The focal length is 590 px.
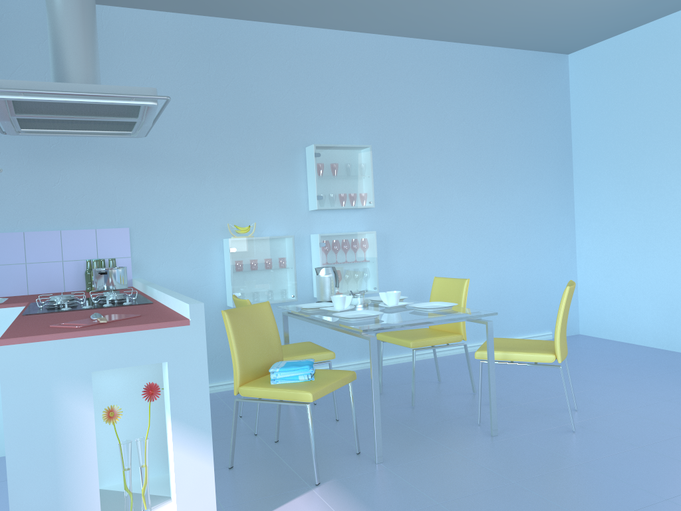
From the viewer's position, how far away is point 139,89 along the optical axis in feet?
7.88

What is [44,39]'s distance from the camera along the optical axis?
352cm

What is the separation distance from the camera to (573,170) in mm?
5271

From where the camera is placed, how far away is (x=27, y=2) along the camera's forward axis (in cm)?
347

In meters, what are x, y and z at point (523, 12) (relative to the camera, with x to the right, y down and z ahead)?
(1.28, -1.71, 4.15)

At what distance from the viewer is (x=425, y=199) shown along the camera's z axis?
4631 millimetres

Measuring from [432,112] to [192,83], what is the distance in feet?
6.13

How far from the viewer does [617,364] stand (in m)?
4.13

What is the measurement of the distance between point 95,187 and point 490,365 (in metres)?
2.55

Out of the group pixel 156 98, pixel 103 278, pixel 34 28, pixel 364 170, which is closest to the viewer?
pixel 156 98

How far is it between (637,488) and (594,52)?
3.93m

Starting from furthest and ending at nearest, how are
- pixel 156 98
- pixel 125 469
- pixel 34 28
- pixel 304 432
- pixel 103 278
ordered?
pixel 34 28
pixel 304 432
pixel 103 278
pixel 156 98
pixel 125 469

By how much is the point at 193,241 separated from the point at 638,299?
11.4 feet

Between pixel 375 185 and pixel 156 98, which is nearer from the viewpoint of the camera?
pixel 156 98

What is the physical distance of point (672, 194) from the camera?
4371mm

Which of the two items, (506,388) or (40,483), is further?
(506,388)

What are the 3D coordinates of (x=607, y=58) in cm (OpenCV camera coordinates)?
(219, -161, 485)

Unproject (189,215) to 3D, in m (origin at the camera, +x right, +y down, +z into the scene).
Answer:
(-0.99, -0.26, 3.88)

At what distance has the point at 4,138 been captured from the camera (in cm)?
343

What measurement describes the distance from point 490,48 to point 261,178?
2.30 metres

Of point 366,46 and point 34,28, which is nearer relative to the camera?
point 34,28

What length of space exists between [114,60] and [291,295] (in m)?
1.87

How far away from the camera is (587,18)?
4.35m
